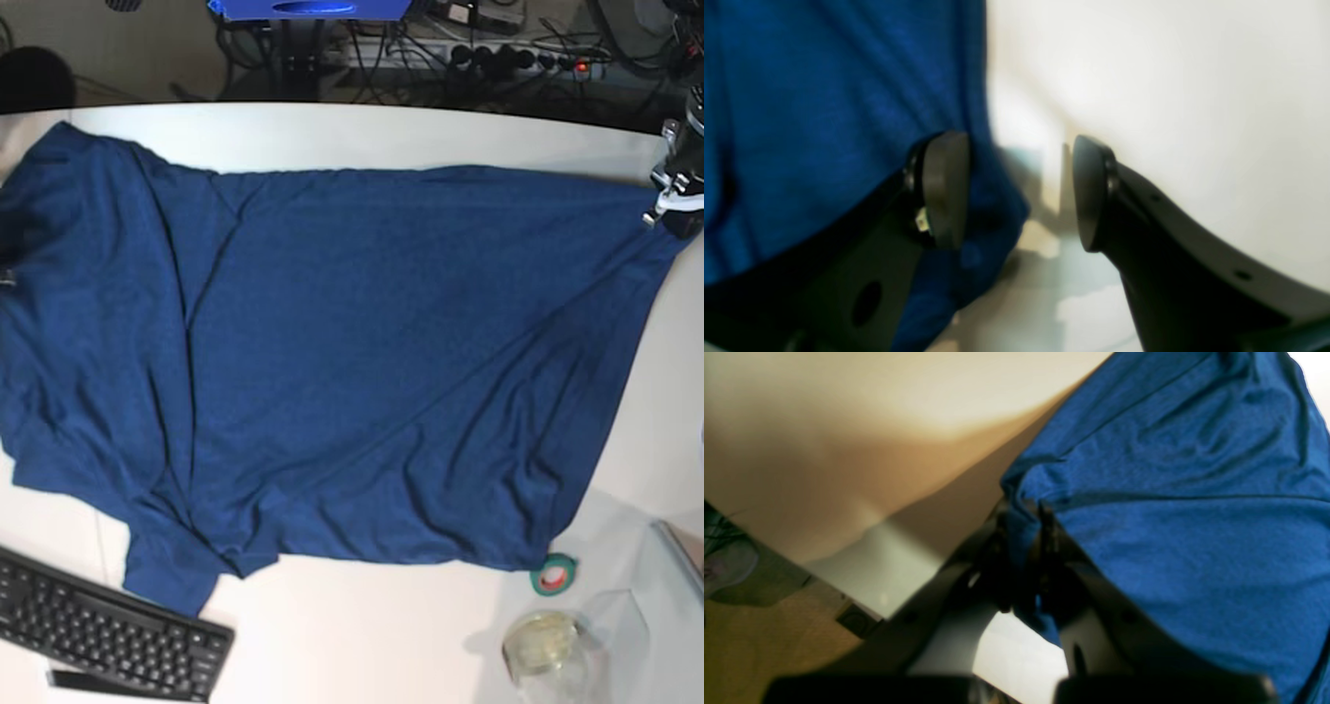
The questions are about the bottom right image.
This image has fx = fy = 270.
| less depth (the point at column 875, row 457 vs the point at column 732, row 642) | point at column 875, row 457 |
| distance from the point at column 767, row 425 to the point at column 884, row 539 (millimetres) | 88 |
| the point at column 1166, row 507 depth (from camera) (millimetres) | 185 |
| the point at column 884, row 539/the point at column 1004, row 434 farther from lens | point at column 1004, row 434 |
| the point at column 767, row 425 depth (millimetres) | 146 |
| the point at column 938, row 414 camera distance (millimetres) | 176 |
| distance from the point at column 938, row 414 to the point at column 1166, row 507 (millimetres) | 168 |
